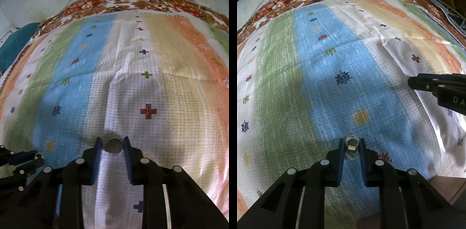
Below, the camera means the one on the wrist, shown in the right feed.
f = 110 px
The surface at column 396, row 74 has a depth from the camera of 14.4 centimetres.
The surface at column 304, row 101 lies at roughly 13.4 centimetres from the camera.
From the viewpoint of this photo, the surface at column 405, row 153 is 11.7 centimetres away.
The z-distance from the camera to the surface at column 407, row 122 is 12.6 centimetres.
In this image, the depth of the surface at column 314, row 77 is roughly 14.3 centimetres.
Of the surface at column 397, row 64 and the surface at column 271, row 180, the camera is farther from the surface at column 397, row 64.
